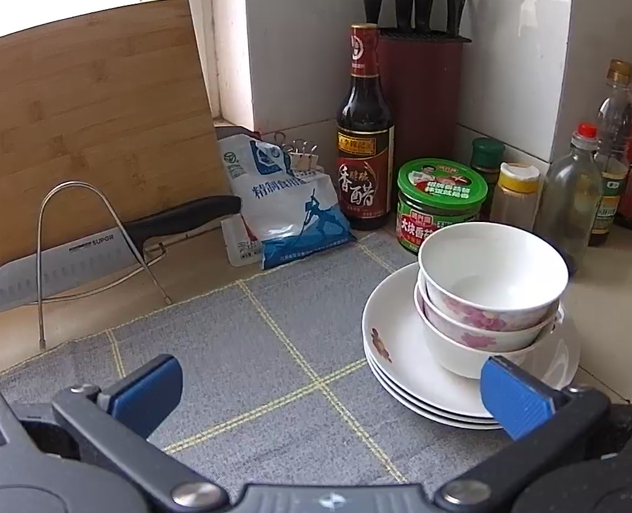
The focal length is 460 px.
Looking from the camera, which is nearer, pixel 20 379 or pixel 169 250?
pixel 20 379

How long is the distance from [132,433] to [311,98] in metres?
0.54

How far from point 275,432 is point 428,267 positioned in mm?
167

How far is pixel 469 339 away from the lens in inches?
11.45

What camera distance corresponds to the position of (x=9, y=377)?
359mm

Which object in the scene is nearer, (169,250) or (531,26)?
(531,26)

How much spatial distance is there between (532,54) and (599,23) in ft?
0.32

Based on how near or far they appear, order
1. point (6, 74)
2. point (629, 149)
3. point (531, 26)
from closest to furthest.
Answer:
point (6, 74), point (531, 26), point (629, 149)

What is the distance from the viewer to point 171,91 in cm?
43.5

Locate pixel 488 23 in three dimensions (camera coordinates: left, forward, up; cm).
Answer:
(-20.7, 47.9, 28.5)

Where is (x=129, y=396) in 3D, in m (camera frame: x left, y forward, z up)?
(0.048, 0.108, -0.036)

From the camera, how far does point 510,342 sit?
0.935 ft

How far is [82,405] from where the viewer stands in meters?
0.09

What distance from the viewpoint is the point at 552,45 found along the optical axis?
0.41 meters

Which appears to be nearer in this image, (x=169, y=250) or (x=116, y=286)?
(x=116, y=286)

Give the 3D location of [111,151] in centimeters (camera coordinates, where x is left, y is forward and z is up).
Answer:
(20.1, 41.3, 10.3)

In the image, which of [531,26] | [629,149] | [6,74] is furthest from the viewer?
[629,149]

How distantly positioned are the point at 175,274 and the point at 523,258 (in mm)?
360

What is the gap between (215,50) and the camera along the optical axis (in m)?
0.56

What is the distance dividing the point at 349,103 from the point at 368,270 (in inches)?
7.33

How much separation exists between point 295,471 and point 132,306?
0.831 feet

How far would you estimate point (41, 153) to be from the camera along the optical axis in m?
0.37

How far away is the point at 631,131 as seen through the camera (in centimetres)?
43.3
